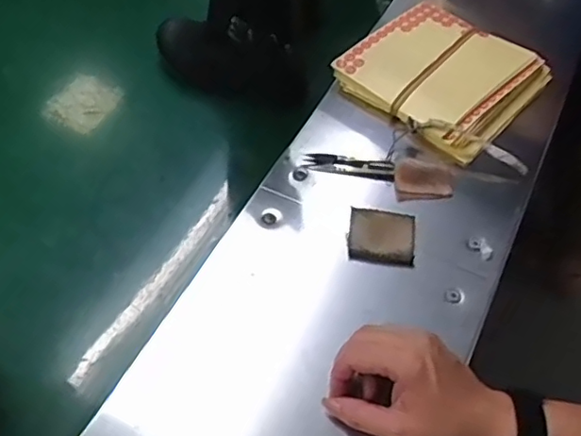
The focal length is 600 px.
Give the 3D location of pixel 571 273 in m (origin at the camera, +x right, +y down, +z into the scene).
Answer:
(0.721, 0.142, 1.534)

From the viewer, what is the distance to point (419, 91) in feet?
2.182

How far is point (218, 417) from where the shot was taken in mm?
1373

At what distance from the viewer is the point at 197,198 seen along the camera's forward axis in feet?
2.051

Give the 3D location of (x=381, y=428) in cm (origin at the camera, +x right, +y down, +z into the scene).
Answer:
(6.5, 15.1, 43.3)

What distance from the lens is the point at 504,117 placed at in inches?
25.74

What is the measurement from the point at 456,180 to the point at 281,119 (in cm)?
21.1

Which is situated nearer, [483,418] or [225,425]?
[483,418]

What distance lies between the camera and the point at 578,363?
1666 mm

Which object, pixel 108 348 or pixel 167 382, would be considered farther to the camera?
pixel 167 382

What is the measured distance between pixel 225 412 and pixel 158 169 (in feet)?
2.850

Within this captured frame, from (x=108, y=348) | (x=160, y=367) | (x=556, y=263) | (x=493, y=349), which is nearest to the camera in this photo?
(x=108, y=348)

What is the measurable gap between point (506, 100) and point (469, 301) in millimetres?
259

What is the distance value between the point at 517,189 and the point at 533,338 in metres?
1.157

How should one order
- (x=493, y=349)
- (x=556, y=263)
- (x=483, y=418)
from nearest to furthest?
(x=483, y=418), (x=556, y=263), (x=493, y=349)

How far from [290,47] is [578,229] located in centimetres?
106.5

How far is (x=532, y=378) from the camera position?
5.551 ft

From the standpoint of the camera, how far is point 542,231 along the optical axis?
1.436 m

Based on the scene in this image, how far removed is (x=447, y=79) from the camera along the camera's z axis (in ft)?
2.187

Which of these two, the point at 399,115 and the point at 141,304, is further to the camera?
the point at 399,115

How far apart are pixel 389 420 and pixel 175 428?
107.8 centimetres

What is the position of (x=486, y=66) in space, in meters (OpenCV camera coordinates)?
(0.222, -0.172, 0.673)

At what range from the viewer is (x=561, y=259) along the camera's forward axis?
149.5 cm
